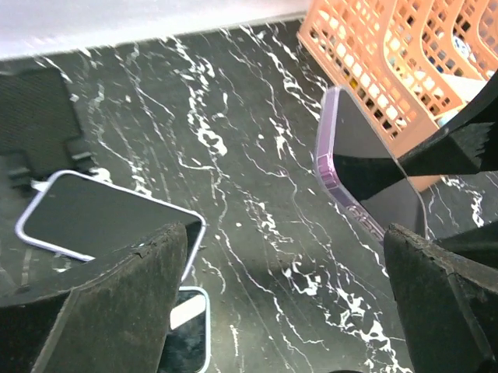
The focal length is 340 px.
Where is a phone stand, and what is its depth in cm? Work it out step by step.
Location: (19, 101)
Endpoints: (9, 73), (48, 177)
Span in the image = √((48 − 9)² + (177 − 73)²) = 111 px
Real span ≈ 9.4 cm
Depth = focal length × real span / span in the image = 340 × 9.4 / 111 = 28.8 cm
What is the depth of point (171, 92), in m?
0.421
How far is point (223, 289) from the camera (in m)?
0.328
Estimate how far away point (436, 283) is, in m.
0.096
